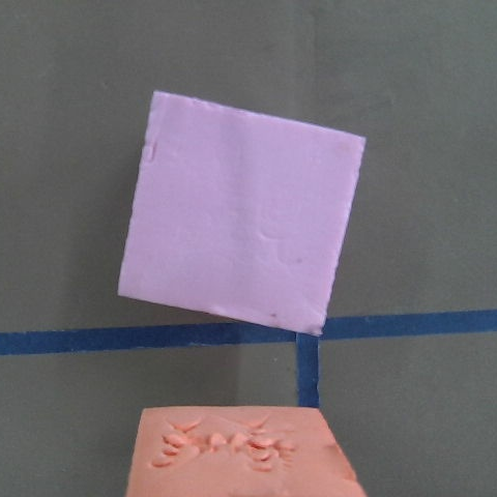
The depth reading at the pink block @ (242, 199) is 14 cm.
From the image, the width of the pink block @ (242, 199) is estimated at 6 cm.
